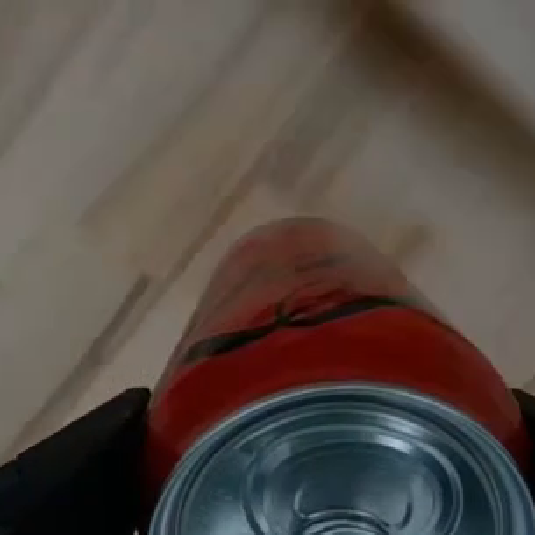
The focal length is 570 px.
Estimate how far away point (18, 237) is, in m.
0.196
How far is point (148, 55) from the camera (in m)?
0.182
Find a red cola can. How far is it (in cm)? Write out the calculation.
Position in the image: (342, 520)
Endpoints: (149, 424), (521, 424)
Size in pixels = 521 − 149 = 372 px
Actual size ≈ 5.4 cm
Distance = focal length × actual size ÷ size in pixels = 570 × 5.4 ÷ 372 = 8.3 cm
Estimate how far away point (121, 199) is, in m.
0.195
